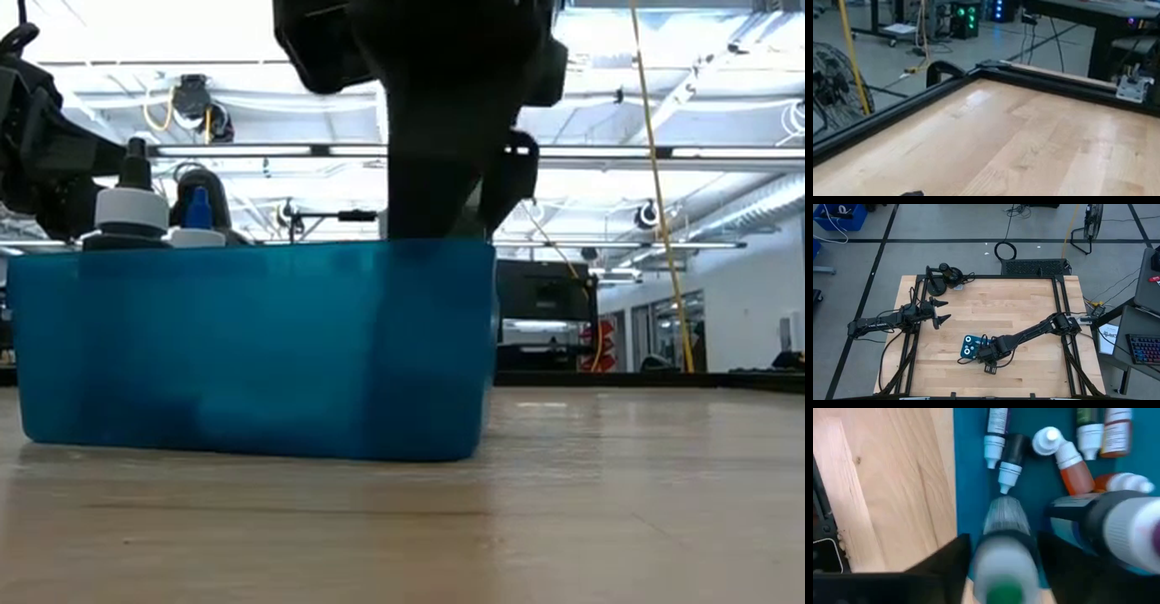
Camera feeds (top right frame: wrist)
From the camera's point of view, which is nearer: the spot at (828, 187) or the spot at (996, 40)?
The spot at (828, 187).
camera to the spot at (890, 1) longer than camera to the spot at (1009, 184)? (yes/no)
Yes.
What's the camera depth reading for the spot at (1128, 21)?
1111 millimetres.
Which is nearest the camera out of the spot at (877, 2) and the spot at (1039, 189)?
The spot at (1039, 189).
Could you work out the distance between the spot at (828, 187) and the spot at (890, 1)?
4285 millimetres.
